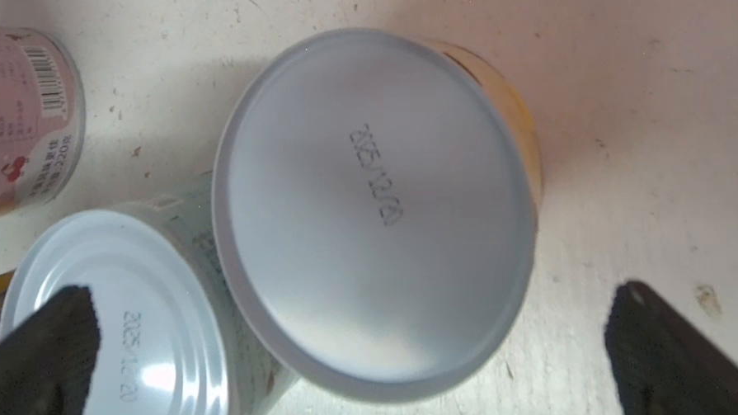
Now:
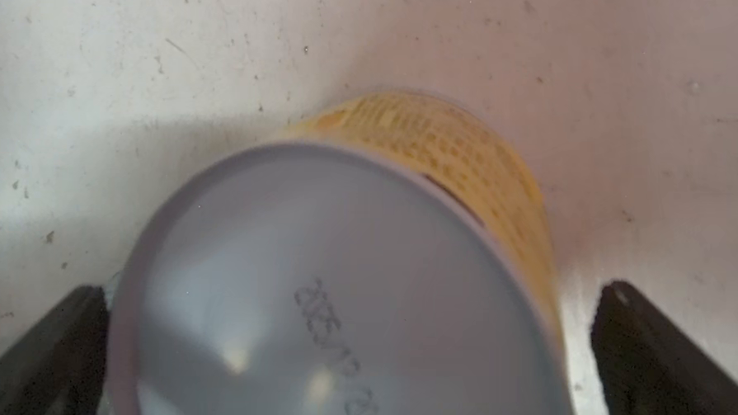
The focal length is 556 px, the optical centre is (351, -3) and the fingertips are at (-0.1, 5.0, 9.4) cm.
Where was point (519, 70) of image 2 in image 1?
[521, 27]
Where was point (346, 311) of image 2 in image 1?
[385, 146]
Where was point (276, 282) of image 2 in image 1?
[336, 125]
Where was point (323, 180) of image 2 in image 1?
[376, 55]
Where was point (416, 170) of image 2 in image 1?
[439, 52]
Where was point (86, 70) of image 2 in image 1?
[178, 18]
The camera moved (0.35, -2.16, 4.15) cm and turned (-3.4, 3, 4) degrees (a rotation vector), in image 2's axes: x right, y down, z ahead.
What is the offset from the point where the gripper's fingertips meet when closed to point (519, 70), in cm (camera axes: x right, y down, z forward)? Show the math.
In image 1: (521, 27)
Lens distortion: small
With the camera's turn undone = (521, 27) rotated by (3.4, -3, -4) degrees = (490, -17)
Shift in y = -17 - 70 = -87 px
Pixels from centre = -17 - (-3) = -14 px
Depth = (focal length * move down - pixels from centre * move ahead) / shift = (556 * (-2.16) - (-14) * 4.15) / (-87) = (-1200.96 - (-58.1)) / (-87) = -1142.86 / (-87) = 13.1 cm
Right of the camera = (x - centre x) * depth / focal length = (519 - 351) * 13.1 / 556 = 4.0 cm
Down from the camera = (y - centre y) * depth / focal length = (70 - (-3)) * 13.1 / 556 = 1.7 cm
Offset = (right, down, depth) - fingertips = (4.0, 1.7, 13.1) - (-0.1, 5.0, 9.4) = (4.1, -3.3, 3.7) cm
If I closed now, would that point be between the fingertips? no
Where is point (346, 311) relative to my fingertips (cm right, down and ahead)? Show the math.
In image 1: (385, 146)
Lens distortion: small
With the camera's turn undone = (385, 146) rotated by (3.4, -3, -4) degrees = (365, 109)
Shift in y = 109 - 311 = -202 px
Pixels from centre = 109 - (-3) = 112 px
Depth = (focal length * move down - pixels from centre * move ahead) / shift = (556 * (-2.16) - 112 * 4.15) / (-202) = (-1200.96 - 464.8) / (-202) = -1665.76 / (-202) = 8.2 cm
Right of the camera ~ -0.1 cm
Down from the camera ~ 4.4 cm
Offset = (right, down, depth) - fingertips = (-0.1, 4.4, 8.2) - (-0.1, 5.0, 9.4) = (0.0, -0.6, -1.2) cm
If I closed now, would that point be between the fingertips? maybe
